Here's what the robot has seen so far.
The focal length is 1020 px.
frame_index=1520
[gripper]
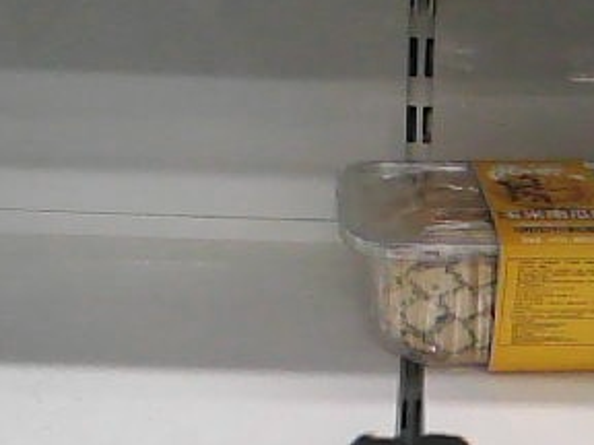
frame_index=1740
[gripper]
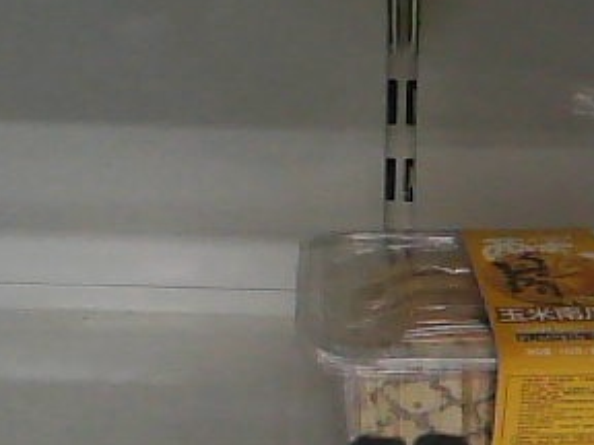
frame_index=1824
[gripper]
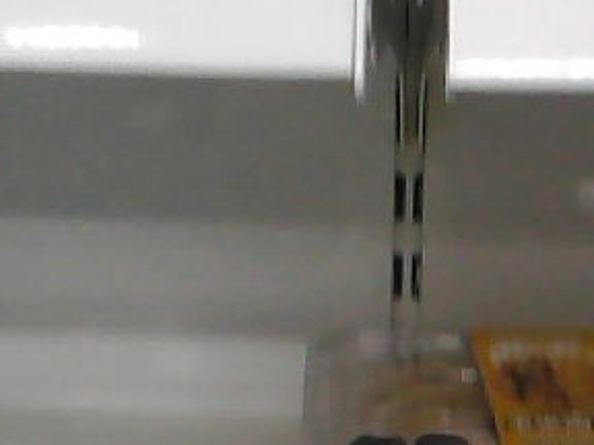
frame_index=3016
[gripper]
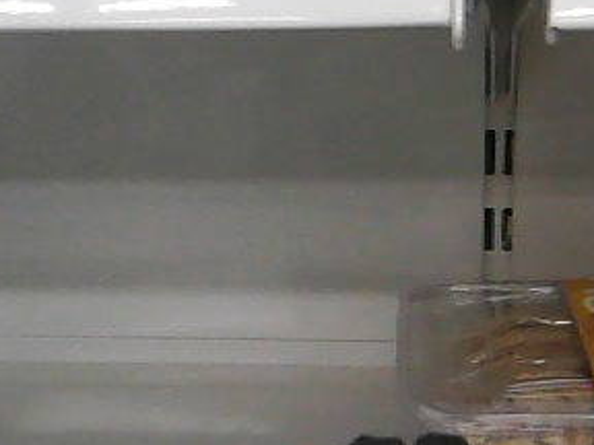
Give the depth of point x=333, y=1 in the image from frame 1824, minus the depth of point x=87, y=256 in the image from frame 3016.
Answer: -0.447 metres.
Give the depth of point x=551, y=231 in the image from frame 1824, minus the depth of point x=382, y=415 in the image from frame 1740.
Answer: 0.155 metres.
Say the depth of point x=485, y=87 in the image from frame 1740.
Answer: 0.598 metres.
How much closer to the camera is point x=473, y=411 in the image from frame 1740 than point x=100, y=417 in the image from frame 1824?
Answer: 0.225 metres.
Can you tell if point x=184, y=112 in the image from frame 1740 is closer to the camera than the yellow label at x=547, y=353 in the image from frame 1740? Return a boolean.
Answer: False
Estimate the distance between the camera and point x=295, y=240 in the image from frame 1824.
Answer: 0.628 metres.
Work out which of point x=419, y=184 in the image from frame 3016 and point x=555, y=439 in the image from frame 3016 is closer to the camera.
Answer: Point x=555, y=439 in the image from frame 3016.
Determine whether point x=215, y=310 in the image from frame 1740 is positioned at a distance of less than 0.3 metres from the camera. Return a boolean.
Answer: False
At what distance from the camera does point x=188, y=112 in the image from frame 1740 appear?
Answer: 0.630 metres.
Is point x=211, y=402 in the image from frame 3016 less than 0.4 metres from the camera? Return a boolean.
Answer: False
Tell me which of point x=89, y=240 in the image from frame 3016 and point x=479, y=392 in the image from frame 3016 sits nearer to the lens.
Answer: Point x=479, y=392 in the image from frame 3016.
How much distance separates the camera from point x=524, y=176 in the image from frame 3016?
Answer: 0.604 metres.
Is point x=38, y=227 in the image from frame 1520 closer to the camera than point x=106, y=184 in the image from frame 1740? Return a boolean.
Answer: False
